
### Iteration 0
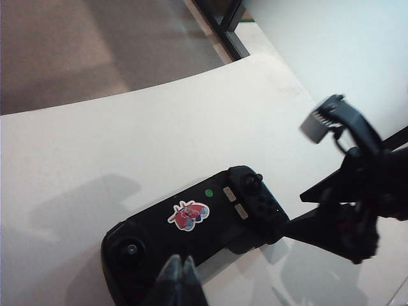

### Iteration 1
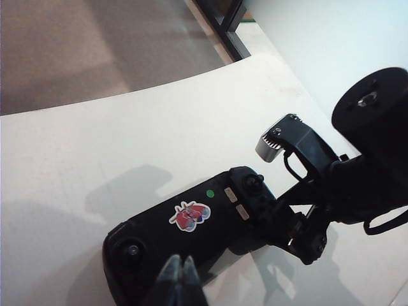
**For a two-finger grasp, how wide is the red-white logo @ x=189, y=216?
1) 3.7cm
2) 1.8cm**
1

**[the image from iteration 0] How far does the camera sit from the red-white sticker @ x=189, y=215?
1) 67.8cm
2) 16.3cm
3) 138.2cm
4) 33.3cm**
4

